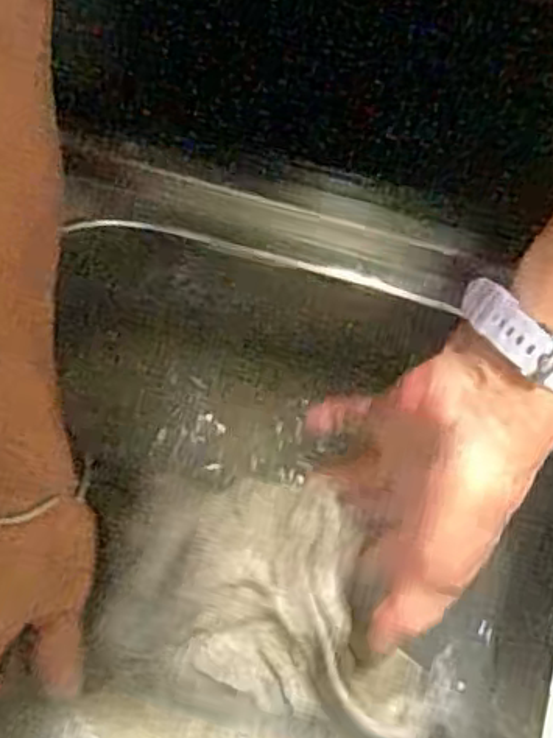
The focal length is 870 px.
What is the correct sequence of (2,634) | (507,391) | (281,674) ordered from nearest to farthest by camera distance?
1. (507,391)
2. (2,634)
3. (281,674)

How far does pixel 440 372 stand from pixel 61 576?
0.683ft

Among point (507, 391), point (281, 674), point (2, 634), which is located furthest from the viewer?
point (281, 674)

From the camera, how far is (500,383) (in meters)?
0.344

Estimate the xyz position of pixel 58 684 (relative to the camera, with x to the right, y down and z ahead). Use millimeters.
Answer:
(-109, 158, 432)

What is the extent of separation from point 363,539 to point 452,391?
0.390 ft

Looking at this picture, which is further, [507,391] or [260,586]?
[260,586]

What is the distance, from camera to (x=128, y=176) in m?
0.463

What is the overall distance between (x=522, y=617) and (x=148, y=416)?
8.80 inches

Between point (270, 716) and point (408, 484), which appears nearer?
point (408, 484)

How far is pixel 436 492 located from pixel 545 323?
0.081 m

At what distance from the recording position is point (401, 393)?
381 millimetres

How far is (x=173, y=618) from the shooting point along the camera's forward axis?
1.511 ft

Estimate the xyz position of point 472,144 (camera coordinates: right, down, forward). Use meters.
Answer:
(0.102, -0.117, 0.457)

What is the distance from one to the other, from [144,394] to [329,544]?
13.3 cm

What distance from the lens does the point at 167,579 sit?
1.518ft

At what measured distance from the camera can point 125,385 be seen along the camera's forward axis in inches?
18.94

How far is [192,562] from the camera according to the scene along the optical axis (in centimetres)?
46.5

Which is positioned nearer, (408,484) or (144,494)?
(408,484)

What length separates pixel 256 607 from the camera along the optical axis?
45.3cm

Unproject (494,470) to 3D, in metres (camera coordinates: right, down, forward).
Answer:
(0.085, 0.040, 0.345)

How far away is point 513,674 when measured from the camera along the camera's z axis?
434 millimetres
